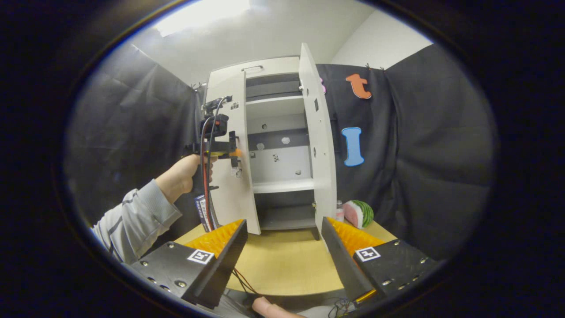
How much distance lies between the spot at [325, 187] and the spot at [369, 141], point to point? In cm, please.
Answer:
~76.8 cm.
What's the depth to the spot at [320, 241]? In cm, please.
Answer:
~58.5 cm.
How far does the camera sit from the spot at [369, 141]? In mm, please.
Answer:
~901 mm.
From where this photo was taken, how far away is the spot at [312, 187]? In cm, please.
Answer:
~62.0 cm.
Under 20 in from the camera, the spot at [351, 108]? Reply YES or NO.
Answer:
NO.
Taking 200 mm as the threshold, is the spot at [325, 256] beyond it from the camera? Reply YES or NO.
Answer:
YES.
